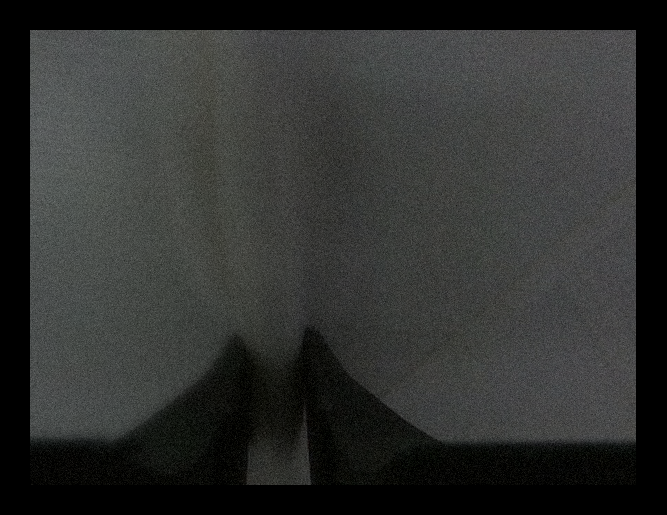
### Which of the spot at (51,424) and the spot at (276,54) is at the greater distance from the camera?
the spot at (51,424)

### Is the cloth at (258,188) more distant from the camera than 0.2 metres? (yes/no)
no

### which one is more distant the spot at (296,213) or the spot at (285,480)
the spot at (285,480)

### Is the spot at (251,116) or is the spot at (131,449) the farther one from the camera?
the spot at (251,116)

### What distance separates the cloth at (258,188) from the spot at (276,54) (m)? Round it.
about 0.03 metres

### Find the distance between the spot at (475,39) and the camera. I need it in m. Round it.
about 0.13 metres

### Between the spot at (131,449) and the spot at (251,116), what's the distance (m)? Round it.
about 0.08 metres

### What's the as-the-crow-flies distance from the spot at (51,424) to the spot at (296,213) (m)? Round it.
about 0.09 metres

